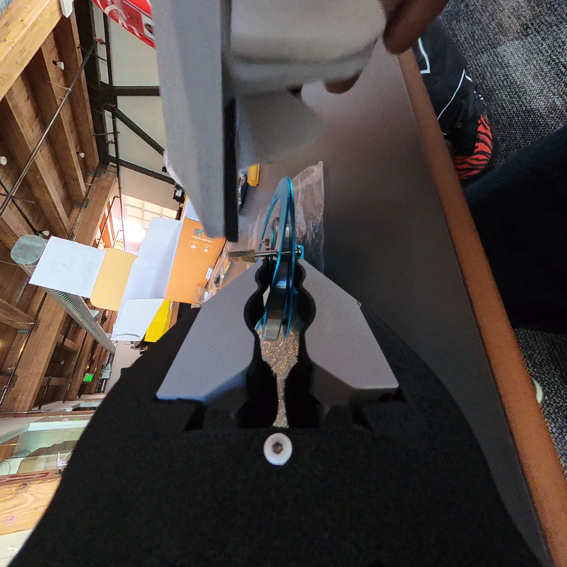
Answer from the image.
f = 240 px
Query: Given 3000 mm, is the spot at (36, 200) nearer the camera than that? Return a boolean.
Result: false
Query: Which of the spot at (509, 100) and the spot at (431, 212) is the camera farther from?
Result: the spot at (509, 100)
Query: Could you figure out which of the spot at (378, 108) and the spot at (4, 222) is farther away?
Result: the spot at (4, 222)
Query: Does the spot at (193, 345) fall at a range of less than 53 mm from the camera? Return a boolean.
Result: false
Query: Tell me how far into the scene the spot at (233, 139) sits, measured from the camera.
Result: ~71 mm
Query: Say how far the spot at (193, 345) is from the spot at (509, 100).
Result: ~1212 mm
